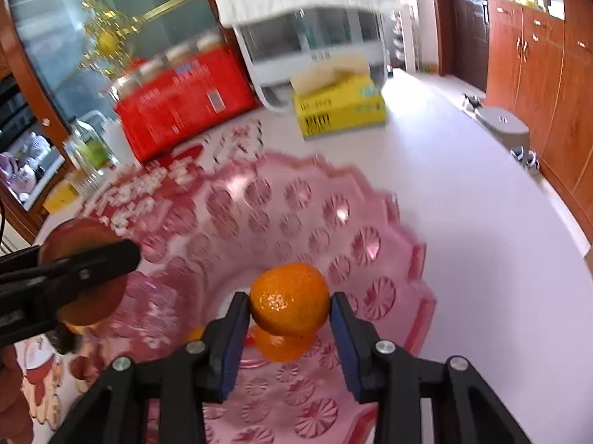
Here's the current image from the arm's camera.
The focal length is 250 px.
| nearest pick (the orange at column 289, row 296, the pink scalloped plate) | the orange |
| distance from camera to the yellow tissue box at column 351, row 103 | 13 inches |
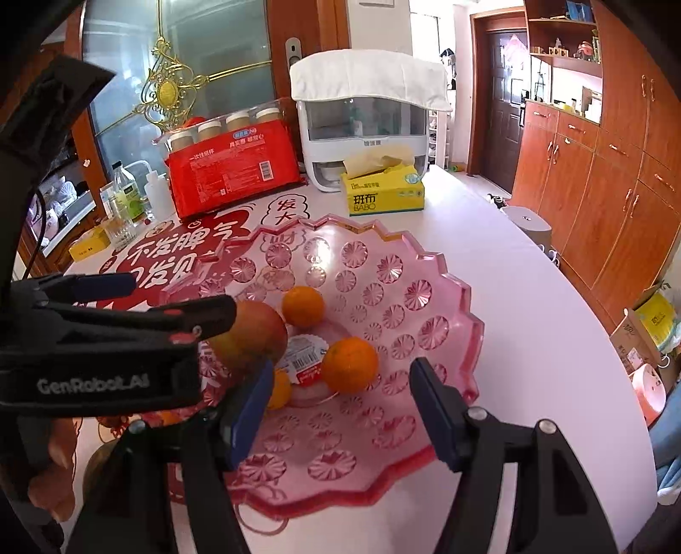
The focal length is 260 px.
| nearest pick (the yellow tissue box at column 393, row 189, the orange at column 351, row 362) | the orange |
| distance from camera to the apple at column 258, row 333 | 7 inches |
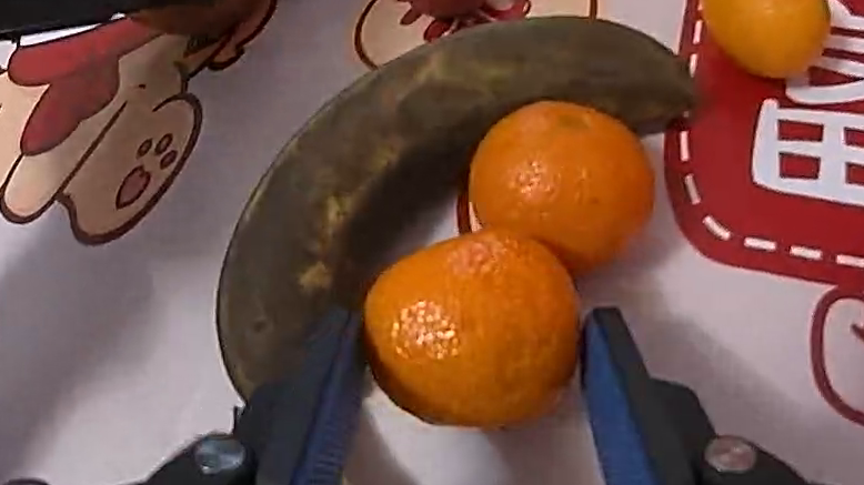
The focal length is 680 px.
| nearest pick (the banana, the orange at column 471, row 324) | the orange |
